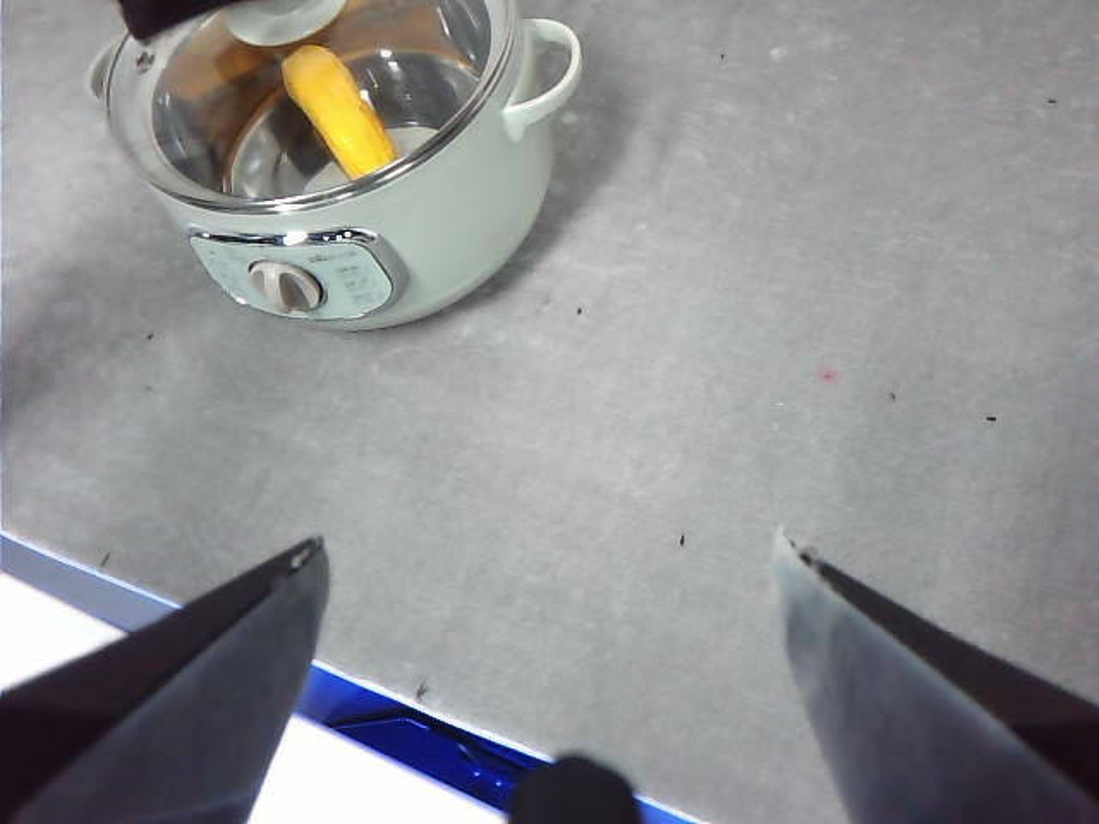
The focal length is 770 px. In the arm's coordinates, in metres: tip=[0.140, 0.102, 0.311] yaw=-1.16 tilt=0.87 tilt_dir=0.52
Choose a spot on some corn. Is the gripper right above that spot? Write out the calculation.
Corn: at (339, 110)
Spot straight below the gripper: (636, 752)
Gap right in the picture ≈ -0.165 m
Gap up in the picture ≈ 0.355 m
Picture right, in the arm's axes = (cos(yaw), sin(yaw)) = (cos(-1.16), sin(-1.16)) = (0.399, -0.917)
Picture up, in the arm's axes = (-sin(yaw), cos(yaw)) = (0.917, 0.399)
Move = gap right * picture right + gap up * picture up = -0.165 * (0.399, -0.917) + 0.355 * (0.917, 0.399) = (0.260, 0.293) m
New position = tip + move = (0.140, 0.102) + (0.260, 0.293) = (0.400, 0.395) m
Distance to move = sqrt(0.260^2 + 0.293^2) = 0.392 m
Lined up (within 0.02 m)? 0.392 >= 0.02, so no
